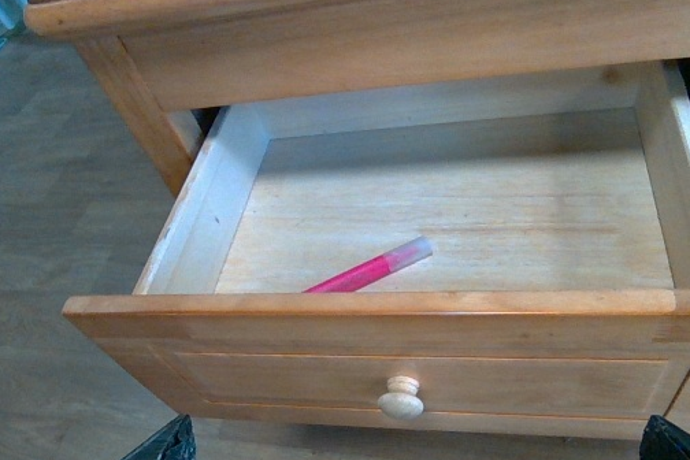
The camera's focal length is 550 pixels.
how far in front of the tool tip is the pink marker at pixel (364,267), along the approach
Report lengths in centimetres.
29.3 cm
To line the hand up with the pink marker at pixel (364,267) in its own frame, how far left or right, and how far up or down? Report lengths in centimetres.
left: 0.7 cm and down: 11.0 cm
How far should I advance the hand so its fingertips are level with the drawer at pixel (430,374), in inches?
6.4 in
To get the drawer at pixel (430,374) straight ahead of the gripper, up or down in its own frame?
down
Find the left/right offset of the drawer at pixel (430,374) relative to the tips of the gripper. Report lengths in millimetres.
right: 29 mm
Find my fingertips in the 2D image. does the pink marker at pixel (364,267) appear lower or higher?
higher
